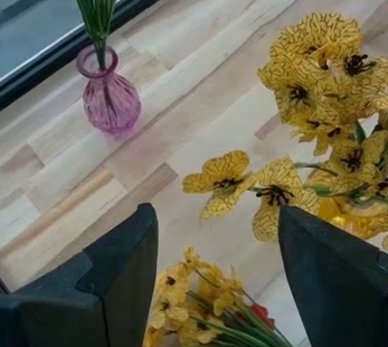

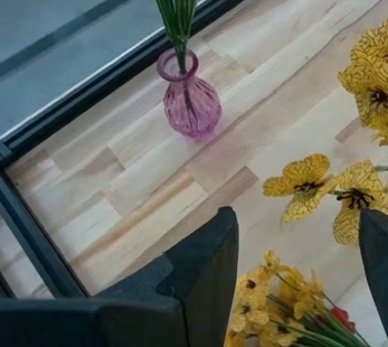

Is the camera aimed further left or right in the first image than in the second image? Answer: Right
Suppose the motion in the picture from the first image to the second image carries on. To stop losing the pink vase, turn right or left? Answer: Right
